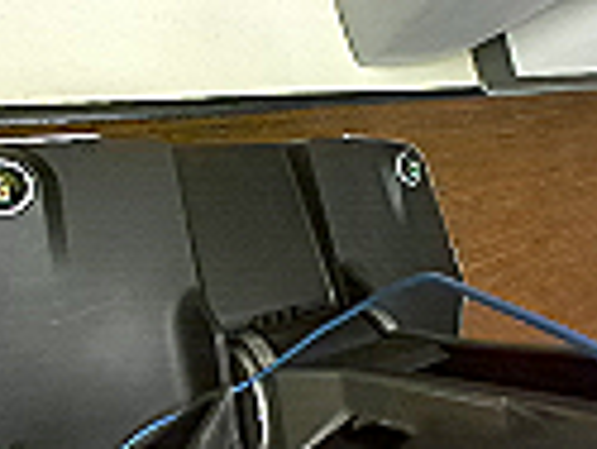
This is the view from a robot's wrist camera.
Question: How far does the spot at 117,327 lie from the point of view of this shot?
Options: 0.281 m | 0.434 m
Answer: 0.434 m

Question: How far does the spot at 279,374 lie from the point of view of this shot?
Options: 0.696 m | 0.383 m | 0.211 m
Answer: 0.383 m

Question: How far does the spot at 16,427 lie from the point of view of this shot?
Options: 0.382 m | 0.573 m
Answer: 0.382 m

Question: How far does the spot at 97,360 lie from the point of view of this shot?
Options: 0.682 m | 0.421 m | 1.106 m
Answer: 0.421 m

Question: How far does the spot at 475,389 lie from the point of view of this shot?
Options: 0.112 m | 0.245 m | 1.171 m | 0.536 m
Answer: 0.245 m

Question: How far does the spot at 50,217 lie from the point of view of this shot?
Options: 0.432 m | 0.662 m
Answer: 0.432 m

